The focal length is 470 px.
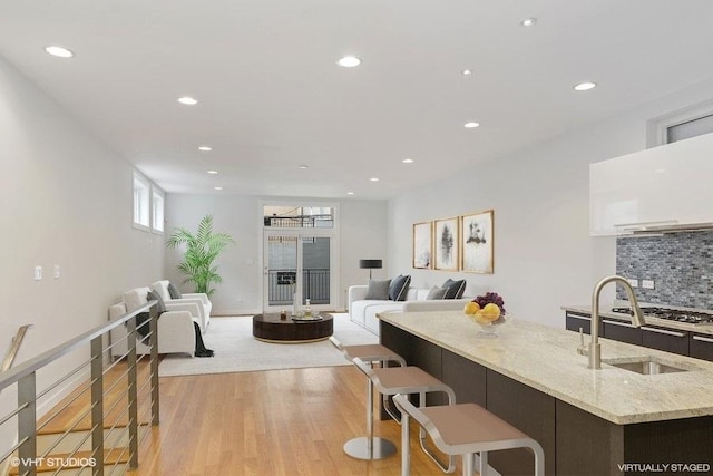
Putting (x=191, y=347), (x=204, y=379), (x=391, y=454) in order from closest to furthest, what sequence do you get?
(x=391, y=454)
(x=204, y=379)
(x=191, y=347)

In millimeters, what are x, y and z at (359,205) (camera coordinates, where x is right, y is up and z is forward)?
(65, 753, 10891)

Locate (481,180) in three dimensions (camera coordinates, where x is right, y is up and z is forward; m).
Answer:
(1.80, 0.83, 6.73)

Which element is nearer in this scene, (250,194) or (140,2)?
(140,2)

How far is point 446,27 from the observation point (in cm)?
269

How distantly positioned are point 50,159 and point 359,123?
9.08 feet

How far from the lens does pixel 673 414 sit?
139cm

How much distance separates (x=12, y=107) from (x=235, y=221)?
22.3ft

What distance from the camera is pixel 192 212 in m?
9.87

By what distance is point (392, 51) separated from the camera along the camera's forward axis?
301 centimetres

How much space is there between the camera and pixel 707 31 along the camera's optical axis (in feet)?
9.01

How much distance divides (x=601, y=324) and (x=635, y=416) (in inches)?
102

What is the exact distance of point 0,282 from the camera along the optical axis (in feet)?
10.4

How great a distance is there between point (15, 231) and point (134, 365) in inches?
55.9

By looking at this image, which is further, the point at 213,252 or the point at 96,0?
the point at 213,252

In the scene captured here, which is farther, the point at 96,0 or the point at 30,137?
the point at 30,137

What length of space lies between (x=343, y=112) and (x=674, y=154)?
2621 mm

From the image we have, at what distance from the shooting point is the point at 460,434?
5.78ft

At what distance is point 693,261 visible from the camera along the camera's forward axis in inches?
143

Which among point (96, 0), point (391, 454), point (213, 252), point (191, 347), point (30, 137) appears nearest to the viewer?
point (96, 0)

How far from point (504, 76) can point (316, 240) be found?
7.61 m

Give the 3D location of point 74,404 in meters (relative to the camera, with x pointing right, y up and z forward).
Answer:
(-2.61, -1.53, 4.32)

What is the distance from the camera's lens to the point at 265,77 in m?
3.45
